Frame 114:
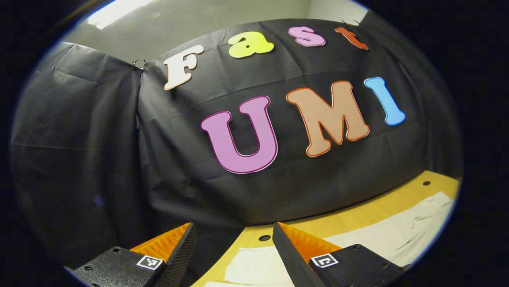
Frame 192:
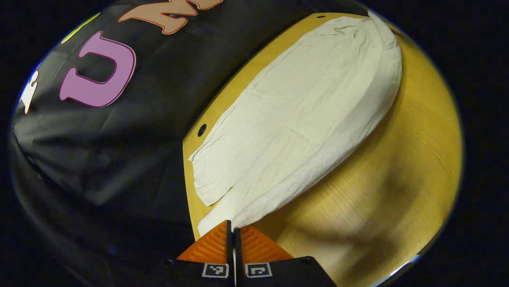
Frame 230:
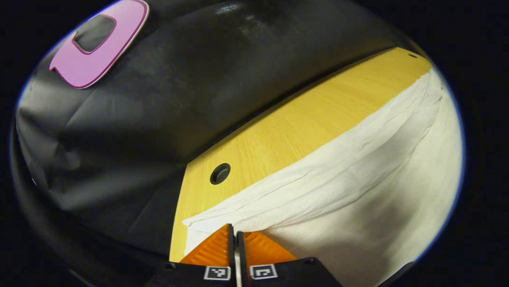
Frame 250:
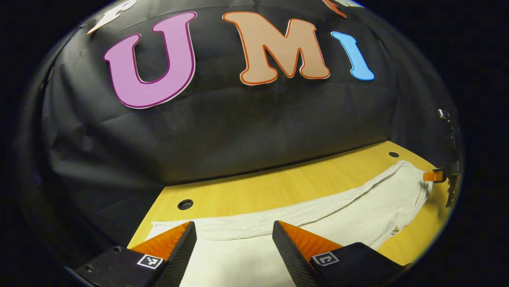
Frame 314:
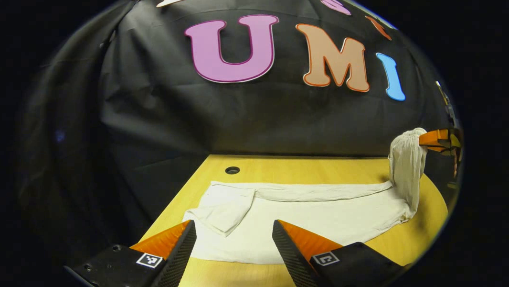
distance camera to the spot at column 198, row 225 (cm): 27.4
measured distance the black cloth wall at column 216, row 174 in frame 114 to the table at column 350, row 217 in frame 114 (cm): 63.6
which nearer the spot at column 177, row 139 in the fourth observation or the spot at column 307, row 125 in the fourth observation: spot at column 177, row 139 in the fourth observation
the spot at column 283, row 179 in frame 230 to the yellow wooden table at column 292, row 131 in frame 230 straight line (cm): 12.9
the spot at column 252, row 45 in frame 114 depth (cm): 62.9
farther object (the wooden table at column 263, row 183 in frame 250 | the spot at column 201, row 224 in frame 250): wooden table at column 263, row 183 in frame 250
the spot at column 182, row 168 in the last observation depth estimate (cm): 61.7
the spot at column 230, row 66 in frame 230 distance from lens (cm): 26.6
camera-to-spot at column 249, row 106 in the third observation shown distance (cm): 34.1
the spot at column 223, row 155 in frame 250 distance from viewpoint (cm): 46.5
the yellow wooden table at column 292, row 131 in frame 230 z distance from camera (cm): 28.6
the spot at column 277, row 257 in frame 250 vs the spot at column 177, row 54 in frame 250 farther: spot at column 177, row 54 in frame 250
